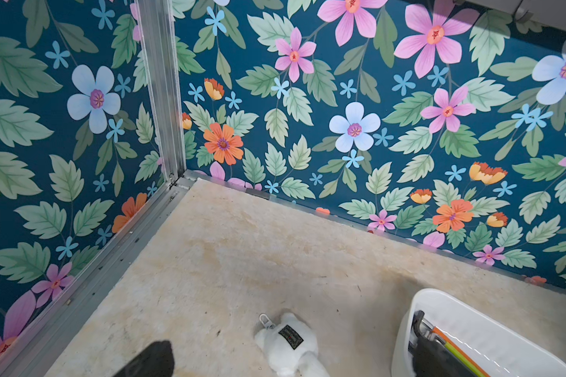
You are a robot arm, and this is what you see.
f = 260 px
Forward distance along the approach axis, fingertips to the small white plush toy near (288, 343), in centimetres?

15.6 cm

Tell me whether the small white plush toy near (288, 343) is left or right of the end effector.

left

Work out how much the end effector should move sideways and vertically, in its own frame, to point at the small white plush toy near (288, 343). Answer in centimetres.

1.3 cm to the left and 20.2 cm down

